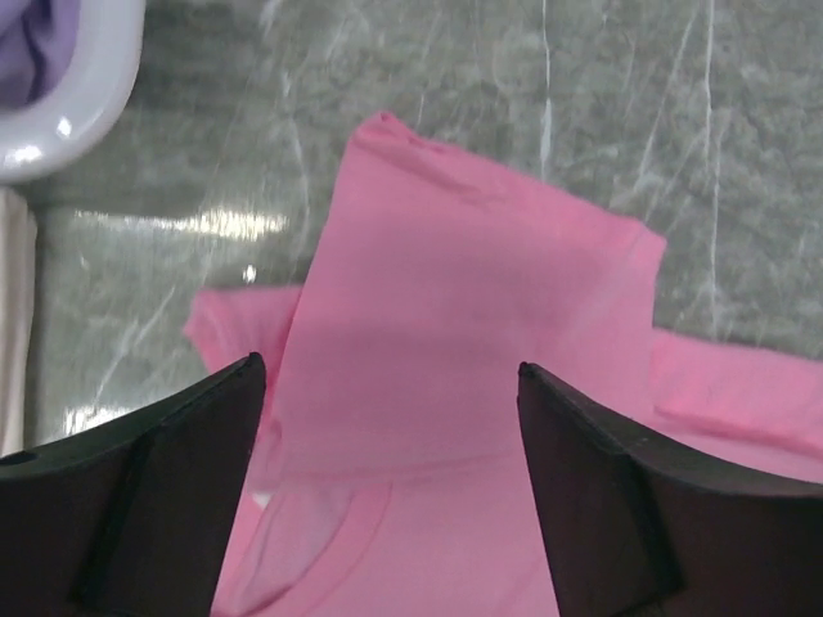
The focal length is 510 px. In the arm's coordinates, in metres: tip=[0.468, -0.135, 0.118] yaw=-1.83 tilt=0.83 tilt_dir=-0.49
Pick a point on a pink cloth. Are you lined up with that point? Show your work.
Pink cloth: pixel (458, 269)
Going straight down, the gripper lands at: (349, 332)
Offset right in the picture ≈ 0.055 m
Offset up in the picture ≈ 0.032 m
Picture right, in the arm's axes = (cos(yaw), sin(yaw)) = (cos(-1.83), sin(-1.83)) = (-0.256, -0.967)
Picture up, in the arm's axes = (-sin(yaw), cos(yaw)) = (0.967, -0.256)
Move = offset right × picture right + offset up × picture up = 0.055 × (-0.256, -0.967) + 0.032 × (0.967, -0.256) = (0.017, -0.061) m
New position = tip + move = (0.468, -0.135) + (0.017, -0.061) = (0.485, -0.196) m
Length of the move = √(0.017² + (-0.061)²) = 0.063 m
Lined up (within 0.02 m)? 0.063 ≥ 0.02, so no
